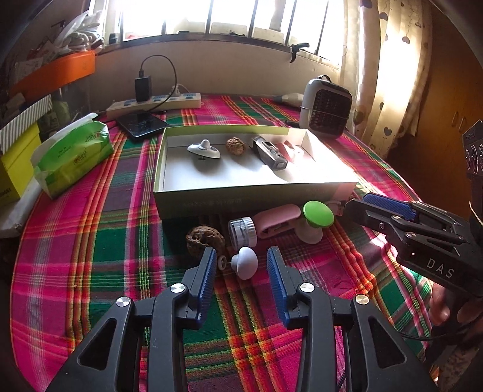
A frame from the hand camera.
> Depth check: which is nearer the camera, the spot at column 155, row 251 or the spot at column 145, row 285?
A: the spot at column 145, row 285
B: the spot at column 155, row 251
A
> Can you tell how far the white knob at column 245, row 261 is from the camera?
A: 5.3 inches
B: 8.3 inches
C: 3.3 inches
A
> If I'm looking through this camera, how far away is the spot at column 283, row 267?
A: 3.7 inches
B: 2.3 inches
A
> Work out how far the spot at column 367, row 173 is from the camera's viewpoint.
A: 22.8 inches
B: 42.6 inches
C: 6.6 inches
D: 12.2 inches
D
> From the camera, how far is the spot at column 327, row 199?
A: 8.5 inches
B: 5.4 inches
A
